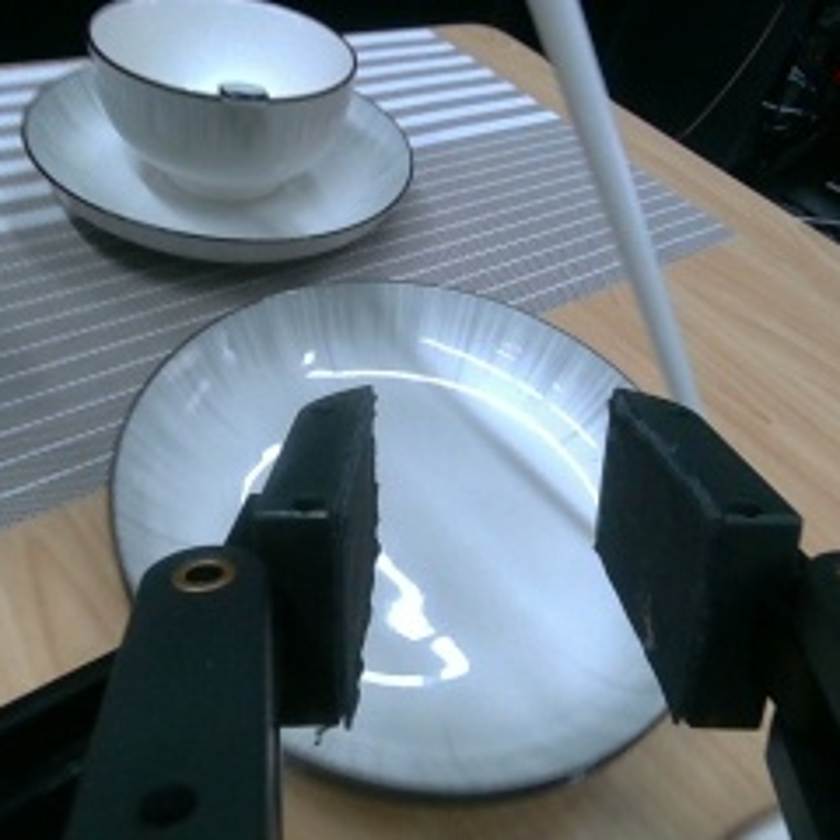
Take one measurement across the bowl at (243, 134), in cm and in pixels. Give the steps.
Real size ~ 10.2 cm
Edges: (99, 99), (348, 99)
Apparent size = 348 - 99 = 249 px
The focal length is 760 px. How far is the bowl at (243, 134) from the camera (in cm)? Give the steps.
Distance = focal length * real size / apparent size = 760 * 10.2 / 249 = 31.1 cm
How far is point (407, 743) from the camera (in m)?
0.195
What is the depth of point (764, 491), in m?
0.076
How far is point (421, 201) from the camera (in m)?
0.411
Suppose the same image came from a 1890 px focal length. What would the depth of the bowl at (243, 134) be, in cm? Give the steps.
Distance = focal length * real size / apparent size = 1890 * 10.2 / 249 = 77.4 cm
